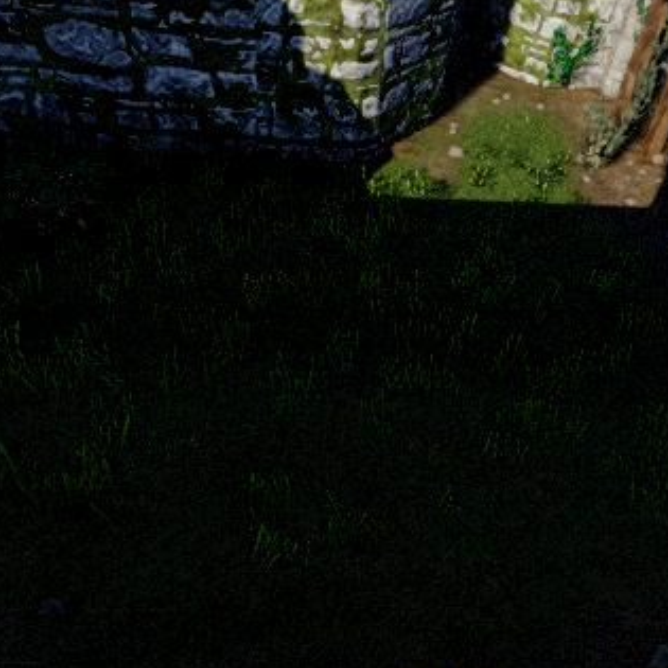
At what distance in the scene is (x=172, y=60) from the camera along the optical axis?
12.6m

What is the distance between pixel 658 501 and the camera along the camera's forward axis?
6.89m

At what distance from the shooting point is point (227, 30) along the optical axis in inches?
481

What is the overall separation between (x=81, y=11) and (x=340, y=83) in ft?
13.5

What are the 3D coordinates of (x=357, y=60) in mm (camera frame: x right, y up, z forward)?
(586, 4816, 12634)

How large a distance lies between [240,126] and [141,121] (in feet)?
5.54

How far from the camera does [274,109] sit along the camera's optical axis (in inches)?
520

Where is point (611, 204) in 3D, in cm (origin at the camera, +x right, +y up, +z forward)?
(598, 274, 1379)

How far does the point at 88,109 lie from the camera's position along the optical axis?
1311cm

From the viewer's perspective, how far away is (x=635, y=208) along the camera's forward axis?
13.7 m

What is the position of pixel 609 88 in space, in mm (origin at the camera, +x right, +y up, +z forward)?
(7212, 6314, 16951)

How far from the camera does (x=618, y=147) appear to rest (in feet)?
47.0

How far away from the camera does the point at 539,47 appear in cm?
1686

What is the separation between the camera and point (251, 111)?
43.4ft
